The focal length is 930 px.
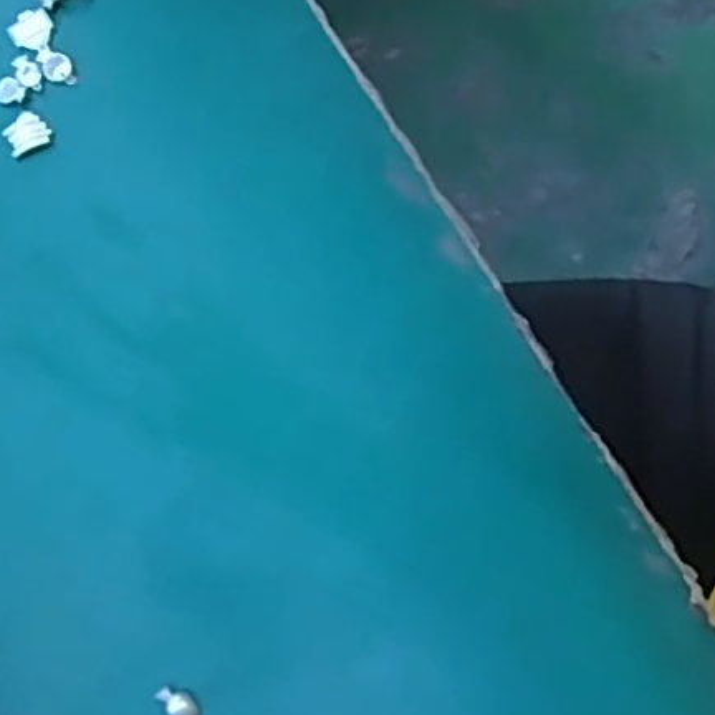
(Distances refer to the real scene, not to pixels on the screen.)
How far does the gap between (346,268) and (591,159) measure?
84.8 centimetres

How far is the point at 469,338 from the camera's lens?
0.278 metres

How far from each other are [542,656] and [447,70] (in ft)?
3.029

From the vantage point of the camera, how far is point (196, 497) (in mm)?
269

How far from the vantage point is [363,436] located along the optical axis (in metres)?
0.275

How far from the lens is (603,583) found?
0.859 feet

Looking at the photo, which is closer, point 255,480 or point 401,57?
point 255,480

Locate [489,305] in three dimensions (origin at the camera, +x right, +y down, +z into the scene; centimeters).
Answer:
(4.0, -1.6, 27.9)

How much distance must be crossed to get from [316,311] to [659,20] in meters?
0.963

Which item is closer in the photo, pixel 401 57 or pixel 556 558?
pixel 556 558

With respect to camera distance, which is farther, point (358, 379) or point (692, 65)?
point (692, 65)

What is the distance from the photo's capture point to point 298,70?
11.65 inches

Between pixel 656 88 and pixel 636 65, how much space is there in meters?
0.036

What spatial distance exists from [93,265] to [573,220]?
0.830 m

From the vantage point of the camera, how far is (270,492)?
0.887ft

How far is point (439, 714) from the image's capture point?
254 millimetres

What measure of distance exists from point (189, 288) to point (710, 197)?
89.2 cm

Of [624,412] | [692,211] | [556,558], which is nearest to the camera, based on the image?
[556,558]

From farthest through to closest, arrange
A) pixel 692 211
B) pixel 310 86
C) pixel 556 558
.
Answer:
pixel 692 211 → pixel 310 86 → pixel 556 558

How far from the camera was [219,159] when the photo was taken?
0.953 feet

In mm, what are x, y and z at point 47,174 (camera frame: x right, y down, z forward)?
(-99, -58, 290)

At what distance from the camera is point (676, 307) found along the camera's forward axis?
42.4 centimetres

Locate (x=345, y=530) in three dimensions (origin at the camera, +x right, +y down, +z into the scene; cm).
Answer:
(-0.4, 5.0, 26.9)
